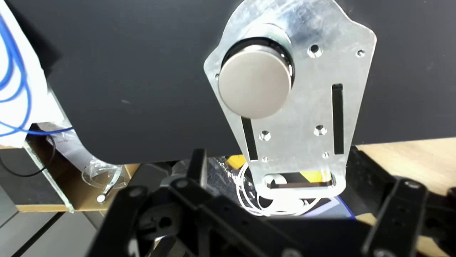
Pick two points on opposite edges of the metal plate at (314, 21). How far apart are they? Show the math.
Real size ≈ 18.7 cm
Edges: (208, 79), (358, 111)
Apparent size = √((358 − 208)² + (111 − 79)²) = 153 px
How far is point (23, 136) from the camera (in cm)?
47.9
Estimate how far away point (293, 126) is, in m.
0.337
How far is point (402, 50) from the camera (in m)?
0.290
